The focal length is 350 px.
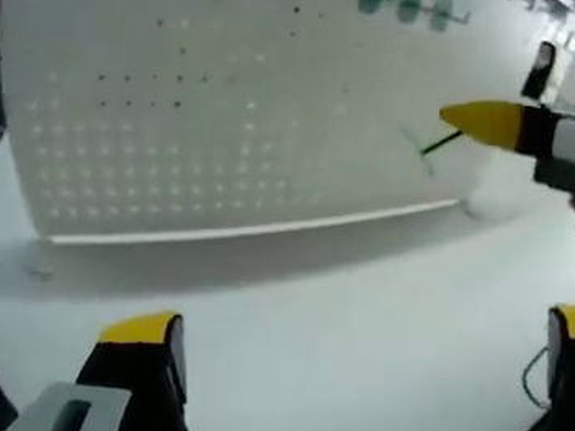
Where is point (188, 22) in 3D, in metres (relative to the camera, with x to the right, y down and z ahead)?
(-0.095, -0.161, 0.262)

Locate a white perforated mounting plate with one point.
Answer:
(227, 66)

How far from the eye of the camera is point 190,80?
0.988 feet

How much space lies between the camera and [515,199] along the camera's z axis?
0.644 metres

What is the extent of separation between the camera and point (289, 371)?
1.048 feet

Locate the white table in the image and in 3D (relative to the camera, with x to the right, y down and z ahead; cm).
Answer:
(325, 293), at (4.2, 9.2, 40.2)

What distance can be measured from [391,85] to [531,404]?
42.1 cm

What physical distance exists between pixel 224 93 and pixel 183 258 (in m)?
0.198

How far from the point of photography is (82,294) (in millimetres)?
331

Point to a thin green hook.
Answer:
[441, 144]

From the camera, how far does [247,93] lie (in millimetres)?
329

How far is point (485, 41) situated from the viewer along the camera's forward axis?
370 mm

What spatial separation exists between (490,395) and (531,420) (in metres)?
0.062

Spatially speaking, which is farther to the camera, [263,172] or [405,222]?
[405,222]

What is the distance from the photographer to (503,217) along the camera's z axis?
0.582m

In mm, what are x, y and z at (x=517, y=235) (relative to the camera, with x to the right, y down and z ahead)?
(413, 54, 538)

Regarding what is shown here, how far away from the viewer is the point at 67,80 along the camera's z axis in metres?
0.258

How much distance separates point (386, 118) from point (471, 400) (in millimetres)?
351

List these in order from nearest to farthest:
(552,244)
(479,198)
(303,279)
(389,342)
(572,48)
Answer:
(389,342) → (303,279) → (552,244) → (479,198) → (572,48)

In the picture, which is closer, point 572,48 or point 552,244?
point 552,244
